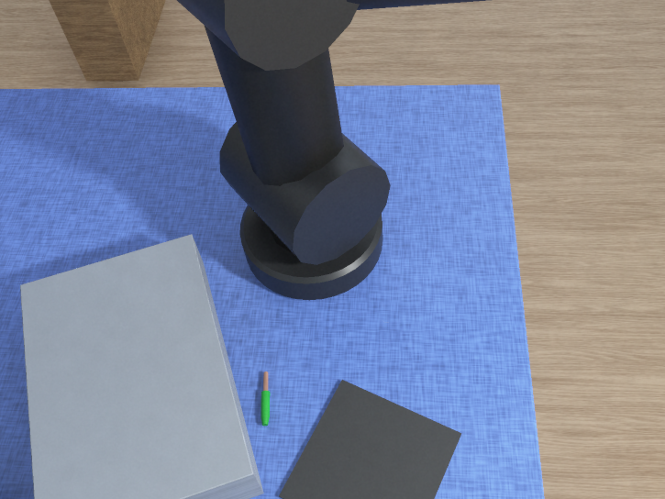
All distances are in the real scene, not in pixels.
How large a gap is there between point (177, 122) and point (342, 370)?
0.35 m

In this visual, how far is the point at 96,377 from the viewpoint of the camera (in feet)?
1.76

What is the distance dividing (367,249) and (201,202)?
191 millimetres

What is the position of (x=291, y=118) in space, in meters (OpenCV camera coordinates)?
(-0.028, -0.089, 0.469)

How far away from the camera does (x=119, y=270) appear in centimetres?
59.5

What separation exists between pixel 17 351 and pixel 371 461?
324 millimetres

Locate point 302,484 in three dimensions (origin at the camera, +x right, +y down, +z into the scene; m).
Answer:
(-0.023, 0.177, 0.524)

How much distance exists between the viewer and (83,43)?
6.849 feet

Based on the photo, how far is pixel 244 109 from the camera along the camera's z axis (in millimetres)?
471

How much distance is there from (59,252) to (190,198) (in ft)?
0.44

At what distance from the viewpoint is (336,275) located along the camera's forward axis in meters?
0.59

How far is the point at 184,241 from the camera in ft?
1.99

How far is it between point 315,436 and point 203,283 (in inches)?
6.12

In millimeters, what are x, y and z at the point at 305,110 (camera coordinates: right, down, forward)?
(-18, -94, 468)

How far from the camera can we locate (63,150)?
0.75 m

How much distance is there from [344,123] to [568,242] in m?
1.15

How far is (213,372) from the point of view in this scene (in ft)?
1.75

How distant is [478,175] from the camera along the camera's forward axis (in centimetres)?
69.0
